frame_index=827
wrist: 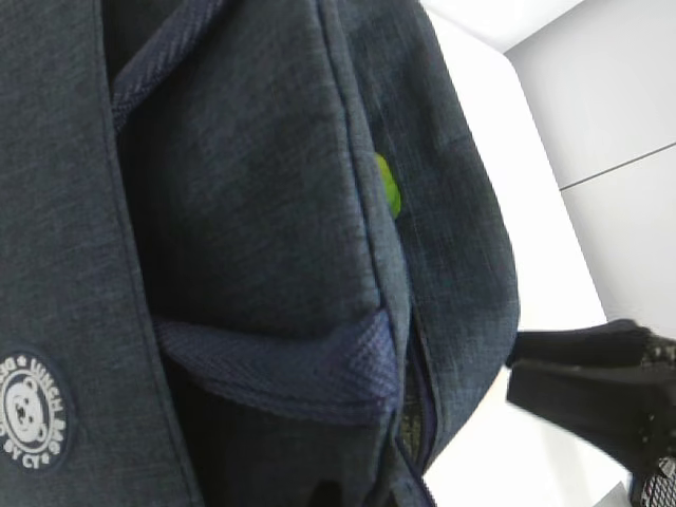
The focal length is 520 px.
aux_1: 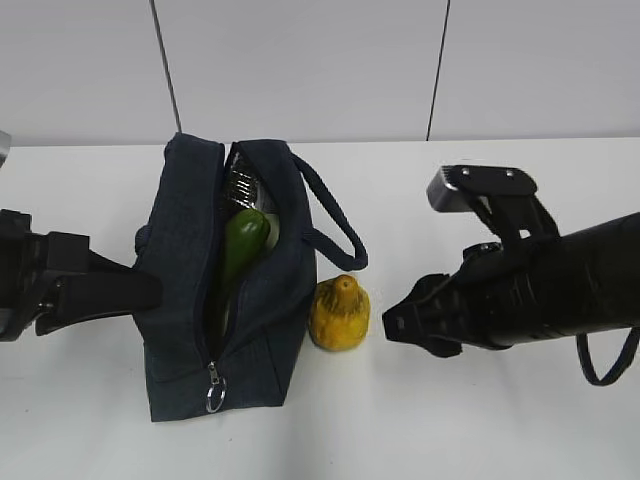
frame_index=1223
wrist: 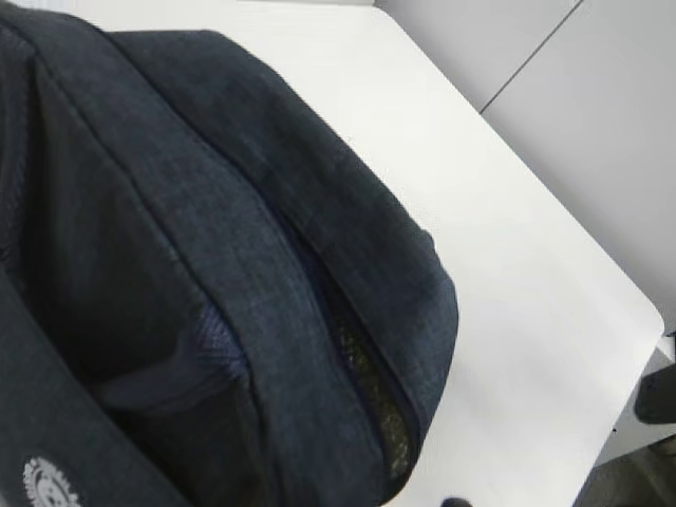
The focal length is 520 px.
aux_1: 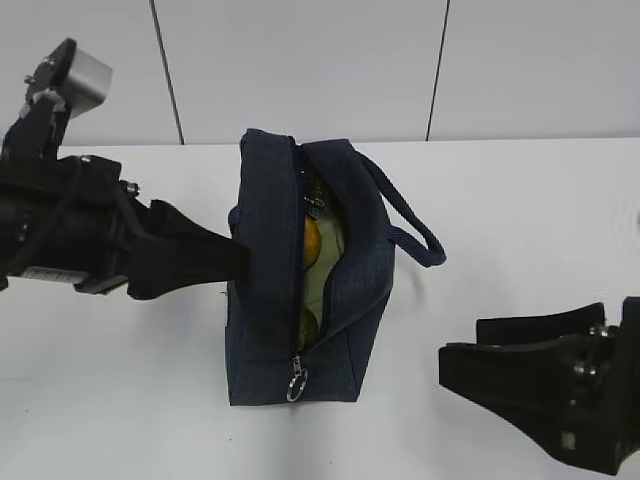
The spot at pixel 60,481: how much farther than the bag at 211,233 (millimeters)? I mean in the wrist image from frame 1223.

36 mm

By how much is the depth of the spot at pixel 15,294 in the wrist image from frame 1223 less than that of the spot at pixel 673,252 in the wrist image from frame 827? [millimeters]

462 mm

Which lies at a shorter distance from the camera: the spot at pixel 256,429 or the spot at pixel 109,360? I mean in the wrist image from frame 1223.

the spot at pixel 256,429

